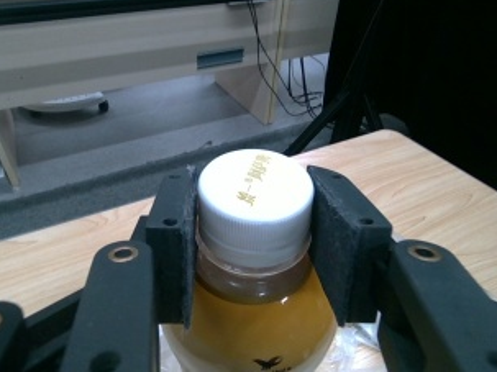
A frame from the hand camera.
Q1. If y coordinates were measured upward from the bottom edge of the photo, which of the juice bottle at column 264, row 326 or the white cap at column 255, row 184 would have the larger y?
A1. the white cap

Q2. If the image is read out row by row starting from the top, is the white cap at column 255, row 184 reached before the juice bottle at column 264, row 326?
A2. yes

